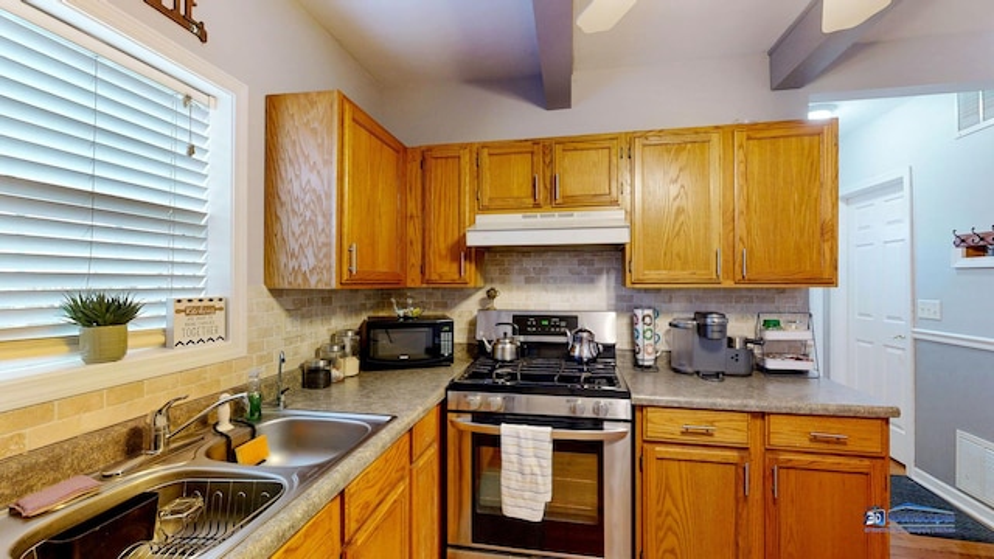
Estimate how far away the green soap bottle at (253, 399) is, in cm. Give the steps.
Opposite edges: (254, 370), (253, 423)
Physical size ~ 18.9 cm
Size in the image = sqrt((254 - 253)**2 + (423 - 370)**2) = 53 px
Focal length ~ 400 px
Depth = focal length * physical size / size in the image = 400 * 18.9 / 53 = 142.6 cm
